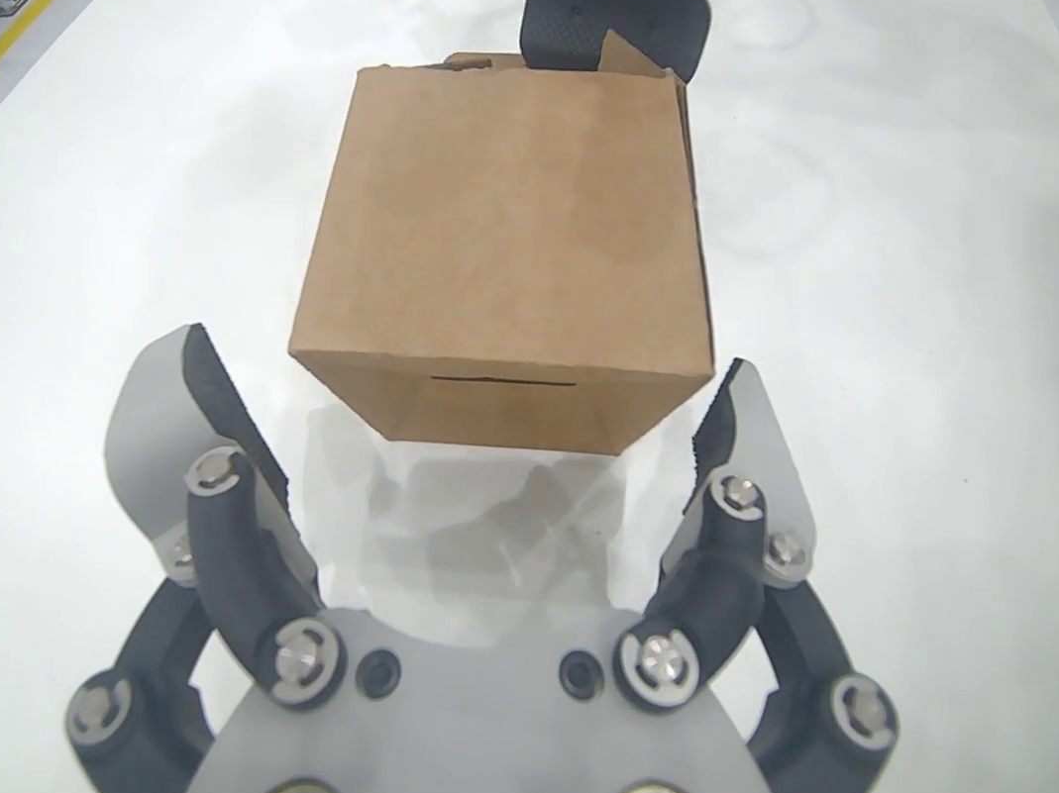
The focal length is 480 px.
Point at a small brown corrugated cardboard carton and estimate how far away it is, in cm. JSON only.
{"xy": [503, 279], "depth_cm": 9.1}
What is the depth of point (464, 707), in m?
0.054
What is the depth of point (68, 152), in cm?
22.6
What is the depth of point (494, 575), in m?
0.146
